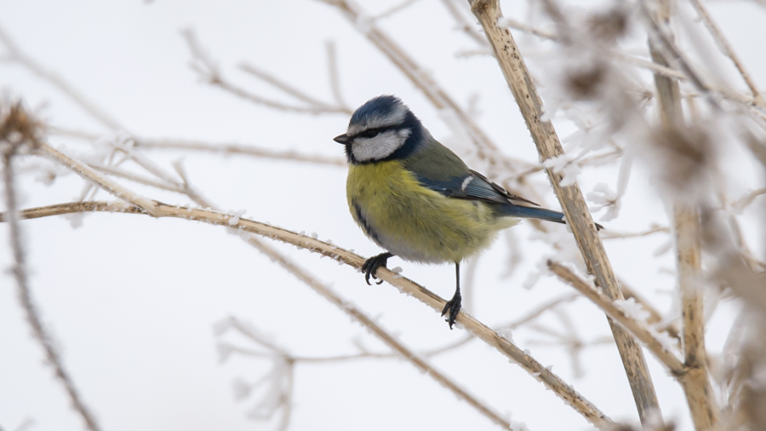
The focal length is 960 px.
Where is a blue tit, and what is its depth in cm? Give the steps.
Pixel: (421, 194)
Endpoints: (346, 131), (486, 247)
Span in the image = √((486 - 346)² + (247 - 131)²) = 182 px
Physical span ≈ 6.7 cm
Depth = focal length × physical span / span in the image = 960 × 6.7 / 182 = 35.3 cm
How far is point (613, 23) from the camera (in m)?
0.170
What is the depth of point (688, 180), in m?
0.158
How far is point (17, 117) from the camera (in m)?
0.175
